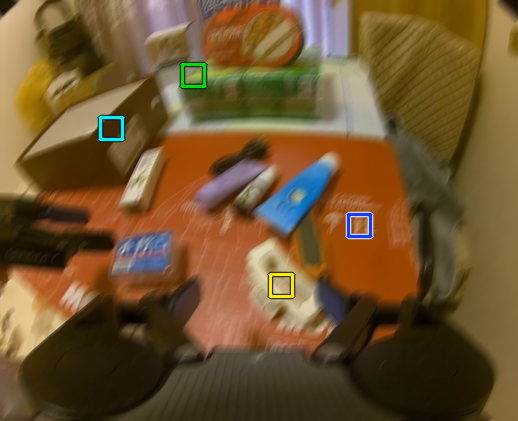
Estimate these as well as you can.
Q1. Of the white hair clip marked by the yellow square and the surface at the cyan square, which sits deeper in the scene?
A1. surface at the cyan square

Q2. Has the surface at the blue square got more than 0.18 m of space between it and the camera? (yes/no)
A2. yes

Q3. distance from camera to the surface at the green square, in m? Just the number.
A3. 0.424

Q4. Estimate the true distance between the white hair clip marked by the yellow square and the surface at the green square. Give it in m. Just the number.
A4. 0.448

